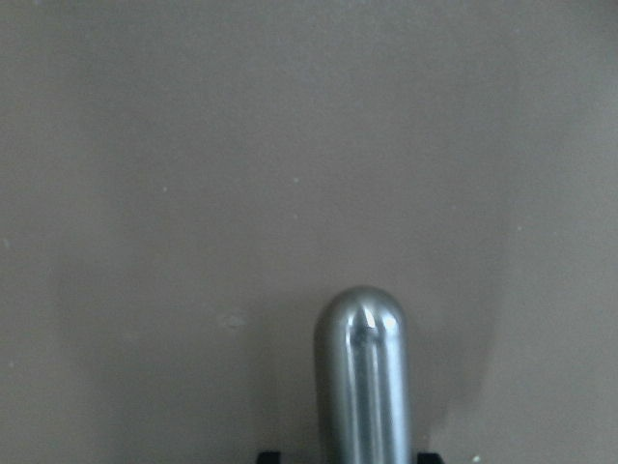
<question>Pixel <407, 46>: less than 6 centimetres from camera?</question>
<answer>No.</answer>
<question>what is distance between pixel <208, 324> and pixel <486, 373>
Report lengths in cm.</question>
<answer>9.3 centimetres.</answer>
<question>Pixel <315, 68> closer than 20 centimetres to the lens?</question>
<answer>Yes.</answer>
<question>How far from the camera would you say pixel <161, 413> is in cm?</question>
<answer>14.7 centimetres.</answer>
<question>depth from camera for pixel <517, 191>
Report lengths in cm.</question>
<answer>13.9 centimetres.</answer>
<question>What's the depth to pixel <209, 357> in cm?</question>
<answer>14.5 centimetres.</answer>
<question>How far away from the viewer does pixel <486, 373> sit in cm?</question>
<answer>14.8 centimetres.</answer>
<question>I'm wondering how far pixel <209, 357> is from pixel <517, 191>. Report lengths in cm.</question>
<answer>11.1 centimetres.</answer>
